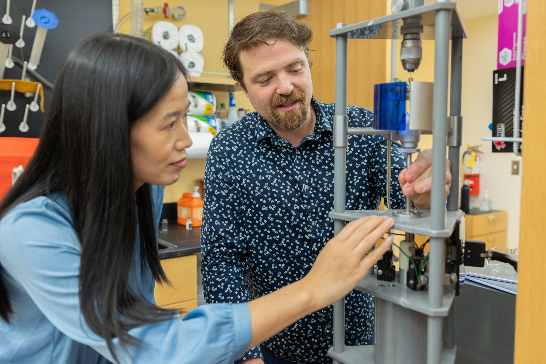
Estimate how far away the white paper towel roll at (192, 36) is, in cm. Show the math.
Opposite edges: (193, 25), (193, 51)
Actual size ~ 14.3 cm
Size in pixels = 51 - 25 = 26 px
Focal length ~ 420 px
Depth = focal length * actual size / size in pixels = 420 * 14.3 / 26 = 231.0 cm
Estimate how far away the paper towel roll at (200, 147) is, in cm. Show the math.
Opposite edges: (187, 158), (213, 135)
Actual size ~ 17.9 cm
Size in pixels = sqrt((213 - 187)**2 + (158 - 135)**2) = 35 px
Depth = focal length * actual size / size in pixels = 420 * 17.9 / 35 = 214.8 cm
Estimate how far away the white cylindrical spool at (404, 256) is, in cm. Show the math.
Opposite edges: (407, 241), (405, 269)
Actual size ~ 4.8 cm
Size in pixels = sqrt((407 - 405)**2 + (269 - 241)**2) = 28 px
Depth = focal length * actual size / size in pixels = 420 * 4.8 / 28 = 72.0 cm
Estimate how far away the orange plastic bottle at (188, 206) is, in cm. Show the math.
Opposite edges: (195, 186), (195, 226)
Actual size ~ 23.3 cm
Size in pixels = 226 - 186 = 40 px
Depth = focal length * actual size / size in pixels = 420 * 23.3 / 40 = 244.7 cm
